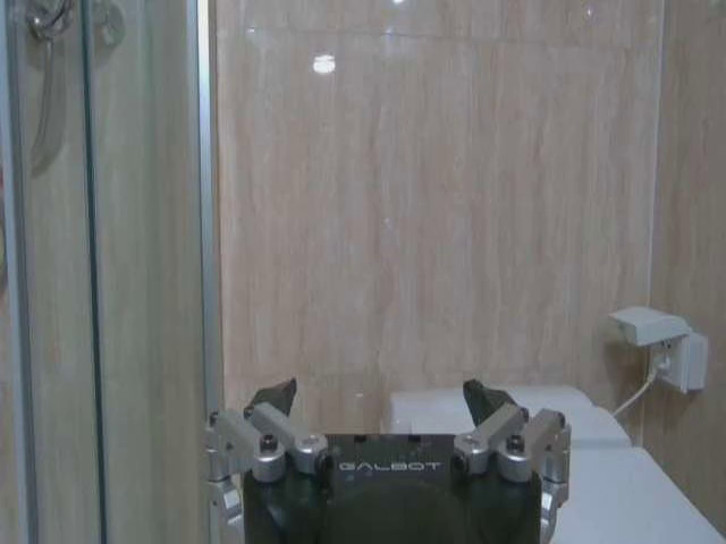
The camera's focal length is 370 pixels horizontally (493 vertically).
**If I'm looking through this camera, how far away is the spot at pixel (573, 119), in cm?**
89.7

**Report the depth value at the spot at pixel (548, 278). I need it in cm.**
91.2

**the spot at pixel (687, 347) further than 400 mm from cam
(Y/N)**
Y.

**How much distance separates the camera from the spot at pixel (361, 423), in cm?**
89.0

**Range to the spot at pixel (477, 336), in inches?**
35.7

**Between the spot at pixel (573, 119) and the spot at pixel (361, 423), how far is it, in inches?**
29.9

